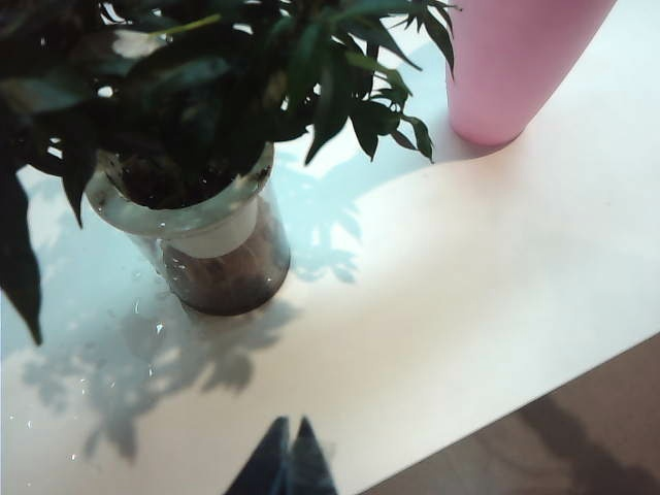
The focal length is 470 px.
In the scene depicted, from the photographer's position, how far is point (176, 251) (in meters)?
0.280

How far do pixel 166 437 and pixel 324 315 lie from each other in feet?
0.464

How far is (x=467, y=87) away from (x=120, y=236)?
31.7 centimetres

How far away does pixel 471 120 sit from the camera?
15.96 inches

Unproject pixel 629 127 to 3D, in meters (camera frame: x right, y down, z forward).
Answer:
(0.278, -0.116, 0.449)

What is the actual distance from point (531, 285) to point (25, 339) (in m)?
0.402

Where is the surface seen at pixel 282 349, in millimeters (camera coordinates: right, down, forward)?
(-43, 77, 358)

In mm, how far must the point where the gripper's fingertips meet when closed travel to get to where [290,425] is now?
253

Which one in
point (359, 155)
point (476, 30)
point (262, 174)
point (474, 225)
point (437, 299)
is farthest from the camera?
point (359, 155)

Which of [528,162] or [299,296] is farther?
[528,162]

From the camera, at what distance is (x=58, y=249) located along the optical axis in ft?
1.336

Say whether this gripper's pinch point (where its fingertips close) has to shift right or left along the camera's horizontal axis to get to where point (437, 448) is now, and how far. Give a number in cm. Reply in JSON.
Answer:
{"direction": "right", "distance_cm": 7.7}

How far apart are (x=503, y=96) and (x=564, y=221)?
0.124 meters

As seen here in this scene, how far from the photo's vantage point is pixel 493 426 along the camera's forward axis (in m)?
0.326

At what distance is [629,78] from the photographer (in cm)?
47.9

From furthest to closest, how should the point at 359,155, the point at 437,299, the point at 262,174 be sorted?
the point at 359,155 > the point at 437,299 > the point at 262,174

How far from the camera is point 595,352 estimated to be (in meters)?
0.348

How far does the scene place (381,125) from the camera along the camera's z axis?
0.218 metres

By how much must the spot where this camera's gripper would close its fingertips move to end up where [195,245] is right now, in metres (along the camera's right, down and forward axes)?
(-0.075, -0.040, 0.182)

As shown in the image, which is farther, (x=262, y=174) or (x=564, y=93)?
(x=564, y=93)

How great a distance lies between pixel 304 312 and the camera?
0.371m

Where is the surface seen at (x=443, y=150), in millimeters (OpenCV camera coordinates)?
(100, -94, 444)

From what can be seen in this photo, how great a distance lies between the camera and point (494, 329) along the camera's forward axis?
0.359 metres

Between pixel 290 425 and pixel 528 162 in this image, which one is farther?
pixel 528 162

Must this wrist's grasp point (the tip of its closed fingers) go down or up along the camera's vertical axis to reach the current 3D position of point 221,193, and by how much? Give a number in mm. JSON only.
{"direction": "up", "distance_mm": 69}

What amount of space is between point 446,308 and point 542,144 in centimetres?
19.5

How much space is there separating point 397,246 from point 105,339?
244 mm
